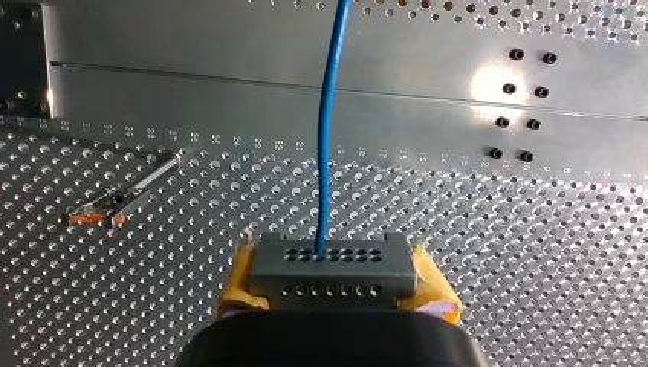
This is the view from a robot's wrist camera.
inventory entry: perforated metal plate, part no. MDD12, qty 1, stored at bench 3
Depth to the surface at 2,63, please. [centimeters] 41.0 cm
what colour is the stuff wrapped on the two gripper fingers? mostly yellow
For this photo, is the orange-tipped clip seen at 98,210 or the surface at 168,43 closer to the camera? the orange-tipped clip seen at 98,210
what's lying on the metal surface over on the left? it's a small metal clamp-like tool with orange tips.
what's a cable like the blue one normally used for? it's normally used to carry power or data between devices.
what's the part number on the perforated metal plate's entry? the part number is MDD12.
